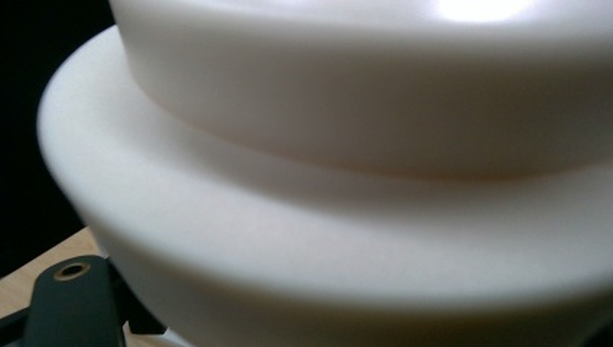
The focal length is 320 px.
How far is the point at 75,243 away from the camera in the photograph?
47.4 cm

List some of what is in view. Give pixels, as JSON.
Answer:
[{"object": "container", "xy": [326, 217]}]
